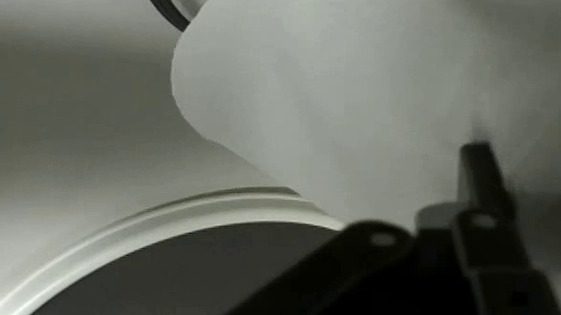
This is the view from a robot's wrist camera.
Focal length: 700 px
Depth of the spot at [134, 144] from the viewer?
0.543 meters.

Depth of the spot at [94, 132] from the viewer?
0.530 meters.

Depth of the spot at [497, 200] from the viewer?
0.133 meters.

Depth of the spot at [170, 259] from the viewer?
0.569 meters.

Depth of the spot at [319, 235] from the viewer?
0.609 meters.

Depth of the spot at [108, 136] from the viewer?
0.534 meters.

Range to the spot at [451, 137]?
0.170 meters.

